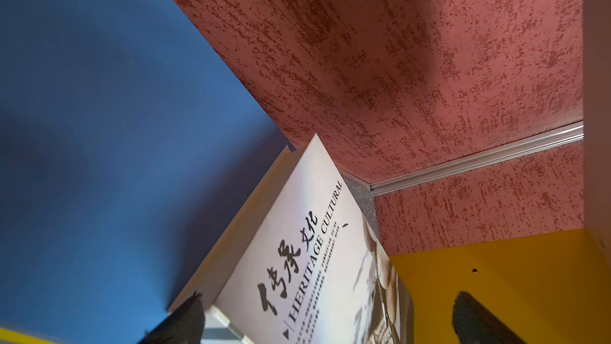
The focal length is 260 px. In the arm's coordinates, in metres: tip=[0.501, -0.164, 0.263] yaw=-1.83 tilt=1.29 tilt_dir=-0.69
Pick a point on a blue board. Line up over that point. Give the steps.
Blue board: pixel (86, 134)
Going straight down, the gripper lands at: (217, 320)
Error right in the picture ≈ -0.073 m
Error up in the picture ≈ 0.076 m
Picture right, in the arm's axes = (cos(yaw), sin(yaw)) = (cos(-1.83), sin(-1.83)) = (-0.256, -0.967)
Picture up, in the arm's axes = (-sin(yaw), cos(yaw)) = (0.967, -0.256)
Move = error right * picture right + error up * picture up = -0.073 * (-0.256, -0.967) + 0.076 * (0.967, -0.256) = (0.092, 0.051) m
Goal = tip + move = (0.501, -0.164) + (0.092, 0.051) = (0.593, -0.113) m
Distance to move = sqrt(0.092^2 + 0.051^2) = 0.105 m
Lined up already (within 0.02 m)? 0.105 >= 0.02, so no
